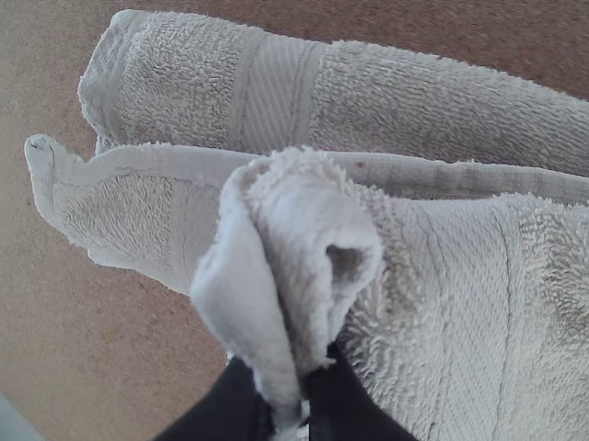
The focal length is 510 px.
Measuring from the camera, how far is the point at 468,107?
5.05 inches

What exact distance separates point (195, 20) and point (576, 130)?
0.124 m

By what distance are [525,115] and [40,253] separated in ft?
0.750

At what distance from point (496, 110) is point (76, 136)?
179mm

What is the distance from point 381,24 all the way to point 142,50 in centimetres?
8.1

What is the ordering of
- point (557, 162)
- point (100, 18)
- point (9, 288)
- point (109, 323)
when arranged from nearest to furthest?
point (557, 162) < point (100, 18) < point (109, 323) < point (9, 288)

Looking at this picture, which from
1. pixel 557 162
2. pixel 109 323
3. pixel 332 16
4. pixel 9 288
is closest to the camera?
pixel 557 162

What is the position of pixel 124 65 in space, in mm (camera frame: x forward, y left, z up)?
(154, 60, 56)

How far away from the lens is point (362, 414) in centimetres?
5.9

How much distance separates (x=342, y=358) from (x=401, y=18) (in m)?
0.122

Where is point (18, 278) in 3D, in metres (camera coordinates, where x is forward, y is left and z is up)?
(0.243, 0.159, -0.026)

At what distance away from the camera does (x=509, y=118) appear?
0.125 meters

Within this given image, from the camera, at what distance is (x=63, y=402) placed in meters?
0.249

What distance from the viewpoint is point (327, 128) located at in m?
0.146

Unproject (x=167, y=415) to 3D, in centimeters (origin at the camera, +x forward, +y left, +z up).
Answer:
(22.0, 6.4, -8.8)

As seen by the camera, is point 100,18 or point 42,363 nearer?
point 100,18

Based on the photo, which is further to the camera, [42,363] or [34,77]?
[42,363]

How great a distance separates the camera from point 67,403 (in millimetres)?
247

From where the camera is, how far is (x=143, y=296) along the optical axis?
211 mm

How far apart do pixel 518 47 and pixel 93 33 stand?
18.1 cm

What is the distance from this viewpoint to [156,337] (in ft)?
0.695

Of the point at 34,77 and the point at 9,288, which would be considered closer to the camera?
the point at 34,77

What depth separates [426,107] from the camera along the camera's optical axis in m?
0.134
